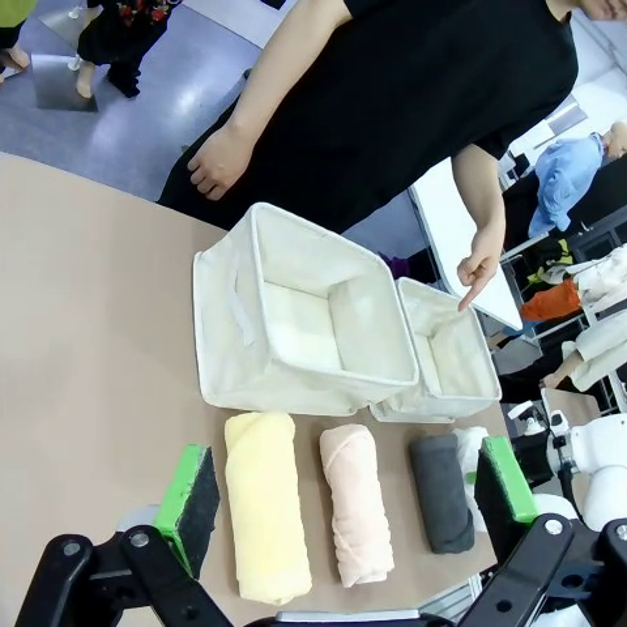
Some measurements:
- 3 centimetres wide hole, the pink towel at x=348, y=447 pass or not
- No
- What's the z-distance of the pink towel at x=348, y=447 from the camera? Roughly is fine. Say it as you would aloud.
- Sixty centimetres
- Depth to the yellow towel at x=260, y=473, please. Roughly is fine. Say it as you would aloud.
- Forty-nine centimetres
